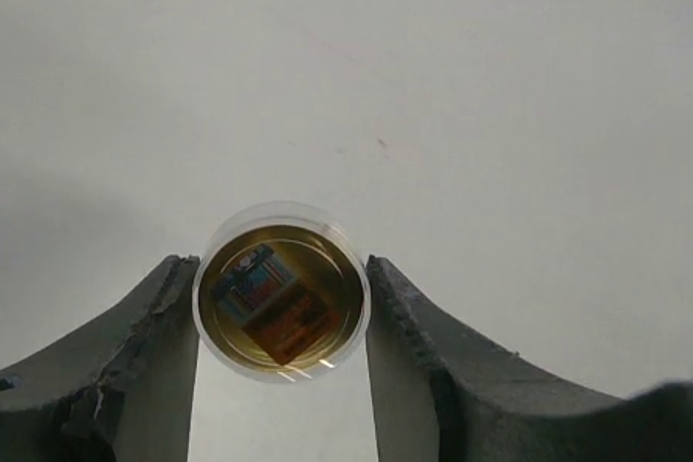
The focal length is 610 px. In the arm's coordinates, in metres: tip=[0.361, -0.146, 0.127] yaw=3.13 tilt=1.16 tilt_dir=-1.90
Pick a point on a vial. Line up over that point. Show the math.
Vial: at (281, 287)
Going straight down, the gripper lands at: (284, 270)
Gap right in the image: about -0.009 m
Gap up in the image: about -0.004 m
Image right, in the arm's axes = (cos(yaw), sin(yaw)) = (cos(3.13), sin(3.13)) = (-1.000, 0.012)
Image up, in the arm's axes = (-sin(yaw), cos(yaw)) = (-0.012, -1.000)
Move = gap right * image right + gap up * image up = -0.009 * (-1.000, 0.012) + (-0.004) * (-0.012, -1.000) = (0.009, 0.004) m
New position = tip + move = (0.361, -0.146) + (0.009, 0.004) = (0.370, -0.142) m
Length of the move = sqrt(0.009^2 + 0.004^2) = 0.010 m
Lined up before the move (within 0.02 m)? 0.010 < 0.02, so yes
